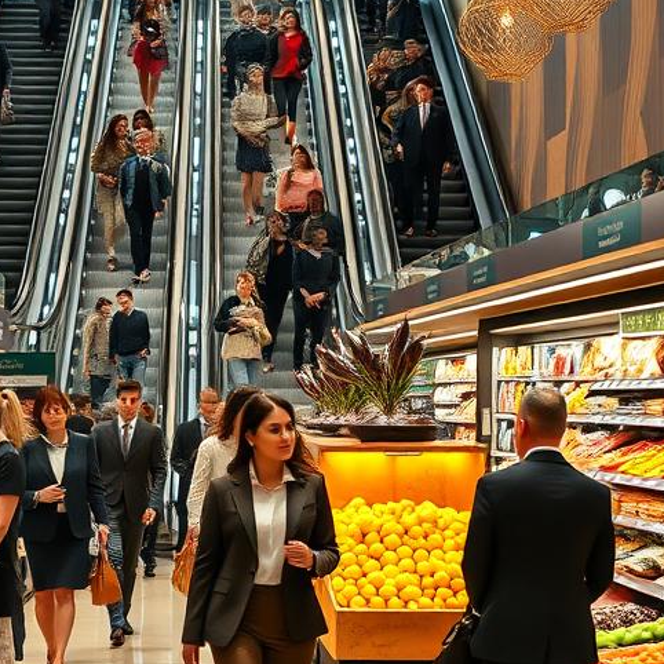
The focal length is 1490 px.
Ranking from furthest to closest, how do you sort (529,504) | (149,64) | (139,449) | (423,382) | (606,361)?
(149,64) → (423,382) → (139,449) → (606,361) → (529,504)

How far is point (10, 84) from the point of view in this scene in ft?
60.4

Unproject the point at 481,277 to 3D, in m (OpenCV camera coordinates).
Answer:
(0.89, -0.33, 8.96)

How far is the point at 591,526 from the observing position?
4619mm

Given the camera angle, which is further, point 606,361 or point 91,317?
point 91,317

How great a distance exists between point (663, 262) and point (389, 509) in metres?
1.75

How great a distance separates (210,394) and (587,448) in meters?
4.00

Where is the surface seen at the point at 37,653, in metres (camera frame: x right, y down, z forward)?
(-1.73, 1.89, 8.75)

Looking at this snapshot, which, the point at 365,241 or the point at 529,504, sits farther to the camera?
the point at 365,241

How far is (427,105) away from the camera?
1463 centimetres

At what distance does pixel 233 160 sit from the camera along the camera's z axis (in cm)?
1719

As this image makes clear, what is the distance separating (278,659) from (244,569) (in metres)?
0.31

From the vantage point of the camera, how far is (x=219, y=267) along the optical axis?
15.0m

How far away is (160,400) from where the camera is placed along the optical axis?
12991 mm

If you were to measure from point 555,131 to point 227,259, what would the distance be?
3717mm

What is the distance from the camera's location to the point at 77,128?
16.5 meters

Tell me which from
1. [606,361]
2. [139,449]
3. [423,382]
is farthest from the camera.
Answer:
[423,382]

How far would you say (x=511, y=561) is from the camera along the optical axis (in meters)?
4.58

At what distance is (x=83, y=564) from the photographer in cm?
748

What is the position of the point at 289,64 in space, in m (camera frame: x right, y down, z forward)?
(-0.46, -2.91, 16.13)

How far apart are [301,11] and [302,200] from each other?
780cm

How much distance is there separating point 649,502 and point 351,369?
1.90m
